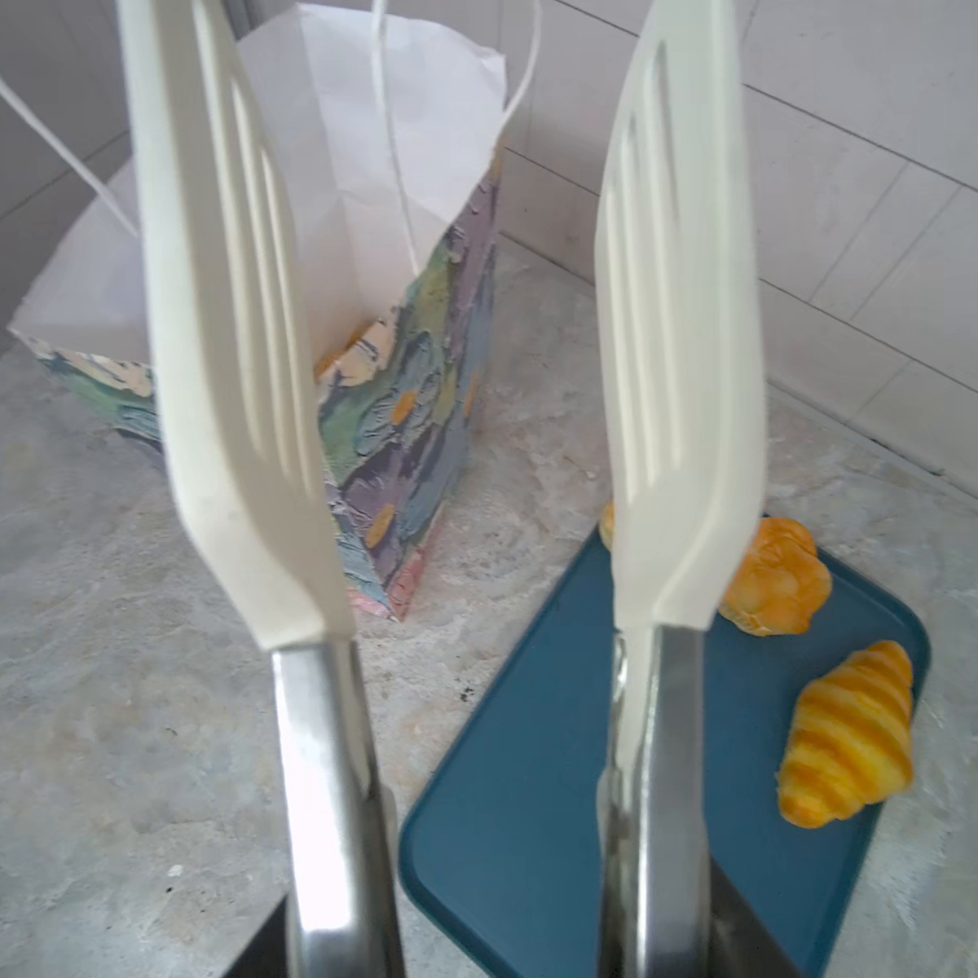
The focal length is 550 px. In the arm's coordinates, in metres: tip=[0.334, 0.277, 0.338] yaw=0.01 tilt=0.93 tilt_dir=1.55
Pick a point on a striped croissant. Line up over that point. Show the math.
Striped croissant: at (846, 744)
Where the gripper would land: (473, 825)
Offset right in the image ≈ 0.255 m
Offset up in the image ≈ 0.044 m
Image right, in the arm's axes = (cos(yaw), sin(yaw)) = (cos(0.01), sin(0.01)) = (1.000, 0.010)
Image up, in the arm's axes = (-sin(yaw), cos(yaw)) = (-0.010, 1.000)
Move = offset right × image right + offset up × image up = 0.255 × (1.000, 0.010) + 0.044 × (-0.010, 1.000) = (0.255, 0.047) m
New position = tip + move = (0.334, 0.277) + (0.255, 0.047) = (0.589, 0.324) m
Distance to move = √(0.255² + 0.047²) = 0.259 m
Lined up before moving (within 0.02 m)? 0.259 ≥ 0.02, so no
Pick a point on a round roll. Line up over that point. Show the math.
Round roll: at (774, 577)
Where the gripper would land: (473, 825)
Offset right in the image ≈ 0.220 m
Offset up in the image ≈ 0.151 m
Image right, in the arm's axes = (cos(yaw), sin(yaw)) = (cos(0.01), sin(0.01)) = (1.000, 0.010)
Image up, in the arm's axes = (-sin(yaw), cos(yaw)) = (-0.010, 1.000)
Move = offset right × image right + offset up × image up = 0.220 × (1.000, 0.010) + 0.151 × (-0.010, 1.000) = (0.218, 0.153) m
New position = tip + move = (0.334, 0.277) + (0.218, 0.153) = (0.552, 0.430) m
Distance to move = √(0.218² + 0.153²) = 0.266 m
Lined up before moving (within 0.02 m)? 0.266 ≥ 0.02, so no
